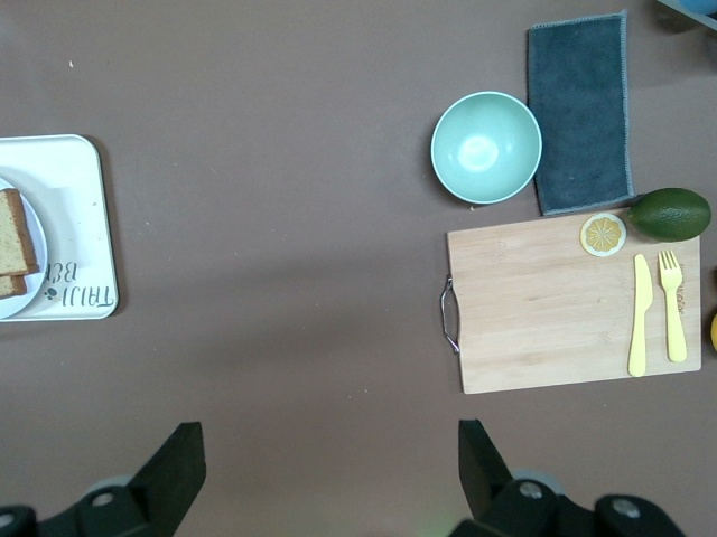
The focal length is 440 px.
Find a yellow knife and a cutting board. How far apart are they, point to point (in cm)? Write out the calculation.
Yellow knife: at (643, 280), depth ≈ 57.8 cm
Cutting board: at (546, 307), depth ≈ 59.3 cm
Difference in the image plane ≈ 13.1 cm
Depth difference = 59.3 − 57.8 = 1.5 cm
Straight-line distance = √(difference in the image plane² + depth difference²) = √(13.1² + 1.5²) = 13.2 cm
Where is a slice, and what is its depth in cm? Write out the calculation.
Pixel: (18, 260)
Opposite edges: (18, 191), (18, 274)
Size in the image = 274 − 191 = 83 px
Physical size ≈ 11.6 cm
Depth = focal length × physical size / size in the image = 440 × 11.6 / 83 = 61.5 cm
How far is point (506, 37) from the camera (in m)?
0.547
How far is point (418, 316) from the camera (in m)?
0.614
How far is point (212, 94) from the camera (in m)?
0.579
